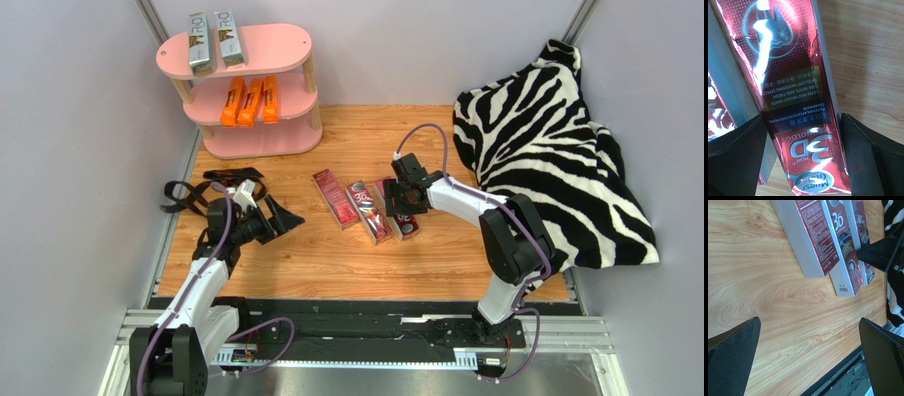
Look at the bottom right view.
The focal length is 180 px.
(1) How far off is the cartons near column 813, row 236 from the hand's fingertips in cm? Just the number.
Solution: 14.6
